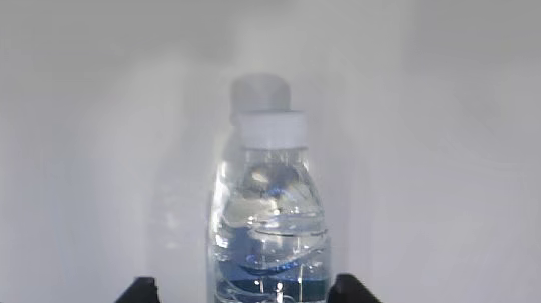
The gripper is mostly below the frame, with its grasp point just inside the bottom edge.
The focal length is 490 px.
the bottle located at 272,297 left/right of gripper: right
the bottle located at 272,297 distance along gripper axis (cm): 9
